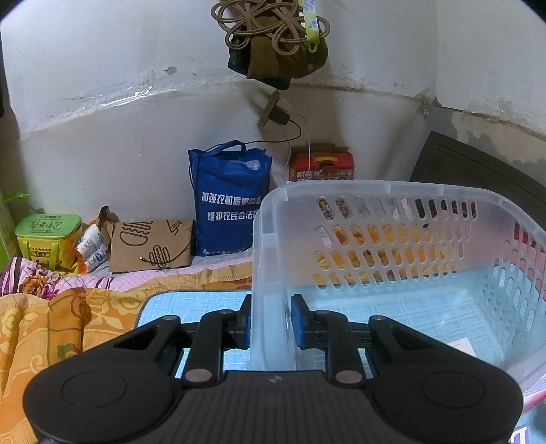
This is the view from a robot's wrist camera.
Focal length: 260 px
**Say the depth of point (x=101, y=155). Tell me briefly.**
Measured from the camera, point (x=101, y=155) is 65.2 cm away.

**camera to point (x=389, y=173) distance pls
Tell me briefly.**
Point (x=389, y=173) appears at a camera distance of 107.0 cm.

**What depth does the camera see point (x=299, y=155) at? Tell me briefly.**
From the lens, point (x=299, y=155) is about 87.1 cm away.

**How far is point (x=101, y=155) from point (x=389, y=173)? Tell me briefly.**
Point (x=101, y=155) and point (x=389, y=173) sit about 117.9 cm from each other.

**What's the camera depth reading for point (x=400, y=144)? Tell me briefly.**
From where the picture was taken, point (x=400, y=144) is about 99.8 cm away.

